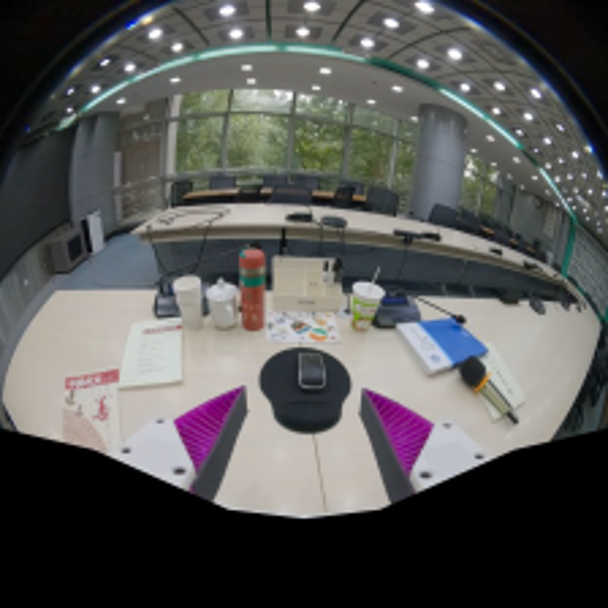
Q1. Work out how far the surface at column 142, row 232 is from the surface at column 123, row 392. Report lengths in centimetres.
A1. Straight line: 161.0 centimetres.

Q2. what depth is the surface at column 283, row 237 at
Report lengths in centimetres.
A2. Close to 171.7 centimetres.

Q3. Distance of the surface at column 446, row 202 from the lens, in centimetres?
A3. I'd estimate 334.4 centimetres.

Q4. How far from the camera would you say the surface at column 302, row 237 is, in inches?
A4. Roughly 68.1 inches from the viewpoint.

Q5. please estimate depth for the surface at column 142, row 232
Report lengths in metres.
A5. It's roughly 1.513 metres from the lens.

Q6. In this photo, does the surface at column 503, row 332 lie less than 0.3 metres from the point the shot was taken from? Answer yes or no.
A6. No

